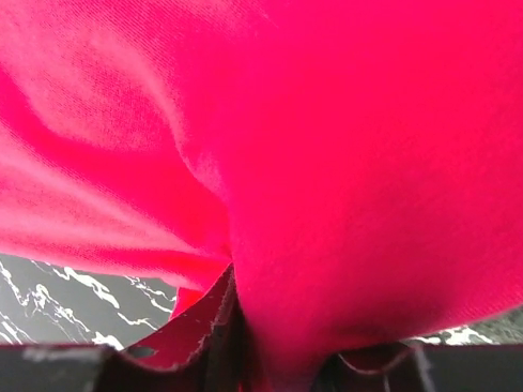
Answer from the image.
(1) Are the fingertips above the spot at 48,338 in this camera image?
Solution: Yes.
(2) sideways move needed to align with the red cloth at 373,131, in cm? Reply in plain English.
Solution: Relative to the jaws, the side-to-side position of the red cloth at 373,131 is 2.3cm right.
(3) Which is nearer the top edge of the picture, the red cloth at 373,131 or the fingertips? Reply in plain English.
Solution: The red cloth at 373,131 is nearer the top of the picture than the fingertips.
